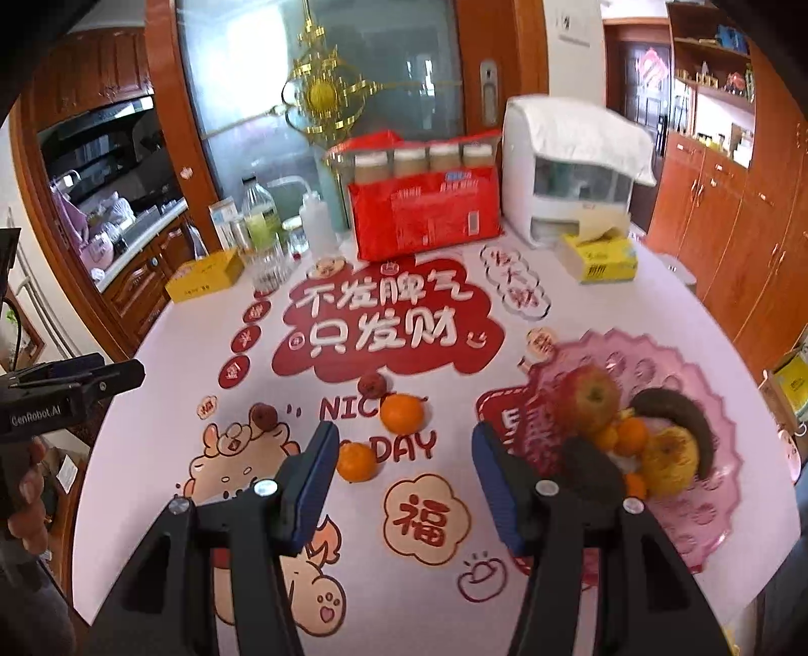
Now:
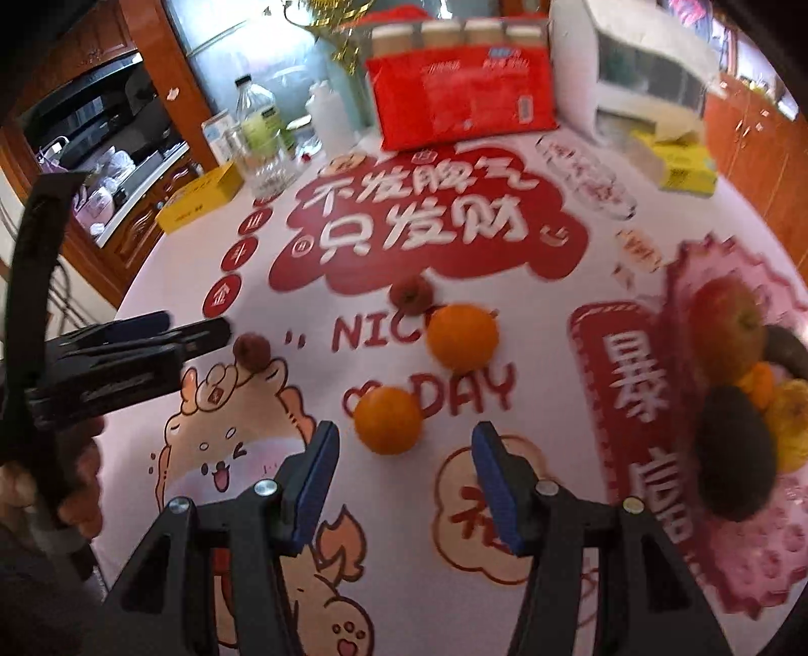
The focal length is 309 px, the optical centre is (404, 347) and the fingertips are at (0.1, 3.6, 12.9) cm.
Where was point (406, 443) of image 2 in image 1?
[366, 476]
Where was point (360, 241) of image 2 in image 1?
[339, 343]
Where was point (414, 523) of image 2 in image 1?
[371, 525]
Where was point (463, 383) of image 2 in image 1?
[403, 442]
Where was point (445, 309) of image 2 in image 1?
[393, 395]
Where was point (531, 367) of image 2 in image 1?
[447, 432]
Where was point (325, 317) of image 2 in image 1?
[314, 396]
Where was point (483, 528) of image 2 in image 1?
[413, 528]
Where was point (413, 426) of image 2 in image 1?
[371, 466]
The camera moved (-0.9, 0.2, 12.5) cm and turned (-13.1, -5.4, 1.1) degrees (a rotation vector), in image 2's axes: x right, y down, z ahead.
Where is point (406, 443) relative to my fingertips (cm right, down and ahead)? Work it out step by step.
Same point in image 1: (366, 476)
Lens distortion: too large to triangulate
Depth ≈ 16.3 cm
Right of the camera ≈ 0.1 cm
Down from the camera ≈ 5.3 cm
Offset = (right, down, depth) - fingertips = (0.1, 5.3, 16.3) - (0.1, 3.6, 12.9) = (0.0, 1.7, 3.4) cm
Is that point where the fingertips would close? no
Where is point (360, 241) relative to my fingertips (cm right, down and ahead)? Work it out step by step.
Same point in image 1: (339, 343)
Lens distortion: too large to triangulate
Depth ≈ 28.6 cm
Right of the camera ≈ -4.3 cm
Down from the camera ≈ -10.3 cm
Offset = (right, down, depth) - fingertips = (-4.3, -10.3, 28.6) - (0.1, 3.6, 12.9) = (-4.4, -13.9, 15.7) cm
Is that point where the fingertips would close? no
